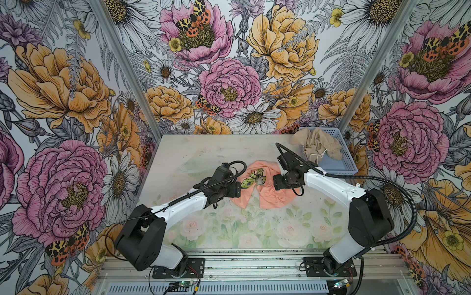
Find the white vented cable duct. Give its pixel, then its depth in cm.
(308, 288), 71.7 cm
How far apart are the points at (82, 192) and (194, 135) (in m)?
0.707
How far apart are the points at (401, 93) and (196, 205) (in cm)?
93.0
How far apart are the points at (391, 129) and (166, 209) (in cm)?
97.1
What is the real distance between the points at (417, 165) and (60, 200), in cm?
125.4
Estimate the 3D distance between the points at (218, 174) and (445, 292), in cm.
85.8
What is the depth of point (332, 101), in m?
1.086
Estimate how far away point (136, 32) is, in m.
0.812
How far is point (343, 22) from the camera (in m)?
0.791
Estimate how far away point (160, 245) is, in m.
0.463
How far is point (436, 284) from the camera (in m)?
0.650
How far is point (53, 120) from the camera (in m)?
0.562
